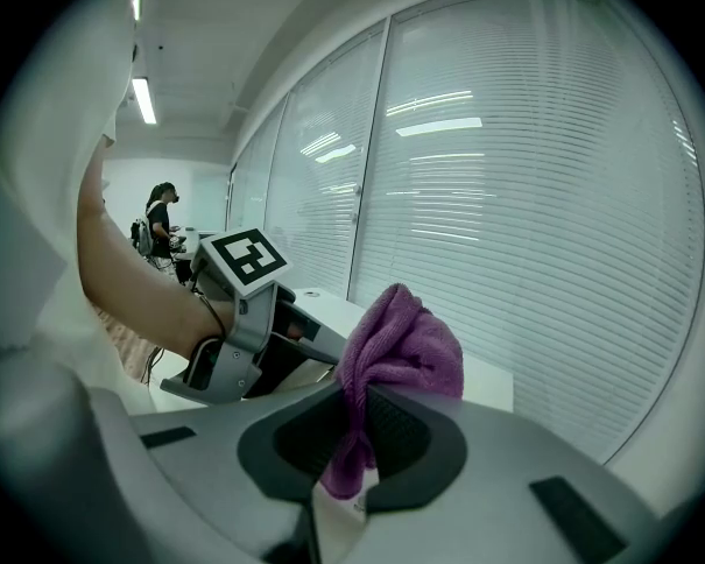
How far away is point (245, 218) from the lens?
191.5cm

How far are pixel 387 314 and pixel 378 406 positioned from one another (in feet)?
0.170

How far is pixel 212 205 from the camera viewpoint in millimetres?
2956

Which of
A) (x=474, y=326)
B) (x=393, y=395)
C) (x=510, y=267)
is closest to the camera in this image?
(x=393, y=395)

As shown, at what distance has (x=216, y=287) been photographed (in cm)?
14.9

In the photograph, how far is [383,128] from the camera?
547 mm

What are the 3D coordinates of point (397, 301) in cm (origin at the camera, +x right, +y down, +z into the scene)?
(2.8, 1.2, 10.4)

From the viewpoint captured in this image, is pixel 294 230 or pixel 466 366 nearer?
pixel 466 366

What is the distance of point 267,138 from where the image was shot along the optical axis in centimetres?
143.7

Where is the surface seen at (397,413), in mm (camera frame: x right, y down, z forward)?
(20, 58, 65)

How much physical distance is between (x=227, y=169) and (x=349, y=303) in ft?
14.000

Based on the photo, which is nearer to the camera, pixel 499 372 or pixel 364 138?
pixel 499 372

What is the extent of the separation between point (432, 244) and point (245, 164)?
9.611 ft

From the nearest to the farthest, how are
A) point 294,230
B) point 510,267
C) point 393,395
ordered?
1. point 393,395
2. point 510,267
3. point 294,230

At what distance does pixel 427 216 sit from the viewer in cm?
48.7

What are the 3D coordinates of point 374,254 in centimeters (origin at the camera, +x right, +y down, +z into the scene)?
(8.2, -10.1, 64.2)

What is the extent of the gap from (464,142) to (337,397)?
2.073 ft

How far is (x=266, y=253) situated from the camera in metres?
0.156

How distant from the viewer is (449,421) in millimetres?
51

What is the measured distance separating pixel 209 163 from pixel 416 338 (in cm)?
463.4

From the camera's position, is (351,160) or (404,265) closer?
(404,265)

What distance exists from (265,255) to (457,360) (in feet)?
0.577

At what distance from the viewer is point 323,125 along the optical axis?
0.784 m
